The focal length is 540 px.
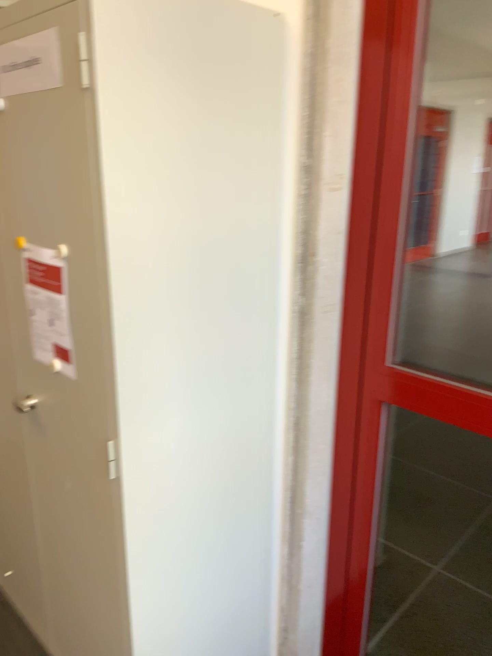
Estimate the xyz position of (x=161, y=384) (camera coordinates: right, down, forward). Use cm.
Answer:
(-19, 14, 121)

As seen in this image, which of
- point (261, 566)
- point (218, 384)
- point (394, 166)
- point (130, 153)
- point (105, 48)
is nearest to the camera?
point (105, 48)

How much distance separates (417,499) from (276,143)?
2032mm

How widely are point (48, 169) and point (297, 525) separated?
116 cm

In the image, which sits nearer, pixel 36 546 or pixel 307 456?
pixel 307 456

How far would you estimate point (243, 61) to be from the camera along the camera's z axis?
3.88 ft

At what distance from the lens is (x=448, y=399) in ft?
4.20

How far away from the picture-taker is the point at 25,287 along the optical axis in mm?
1292

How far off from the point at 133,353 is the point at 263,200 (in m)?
0.49

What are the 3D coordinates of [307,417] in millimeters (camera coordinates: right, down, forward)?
(170, 264, 1485)

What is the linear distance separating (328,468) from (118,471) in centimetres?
60

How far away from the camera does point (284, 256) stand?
137 cm

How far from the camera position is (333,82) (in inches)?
50.0

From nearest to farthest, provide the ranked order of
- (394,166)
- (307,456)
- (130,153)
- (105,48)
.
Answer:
(105,48) < (130,153) < (394,166) < (307,456)

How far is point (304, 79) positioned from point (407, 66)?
23cm

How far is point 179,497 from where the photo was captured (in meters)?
1.35

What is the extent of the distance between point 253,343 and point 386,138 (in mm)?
591

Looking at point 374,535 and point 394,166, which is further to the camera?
point 374,535

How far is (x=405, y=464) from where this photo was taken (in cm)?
294

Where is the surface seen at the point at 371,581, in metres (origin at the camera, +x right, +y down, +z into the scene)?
(0.50, 1.02, 2.14)

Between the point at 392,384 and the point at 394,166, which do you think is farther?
the point at 392,384

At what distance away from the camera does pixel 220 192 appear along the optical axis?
1.21 meters

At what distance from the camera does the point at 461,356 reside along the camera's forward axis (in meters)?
4.56
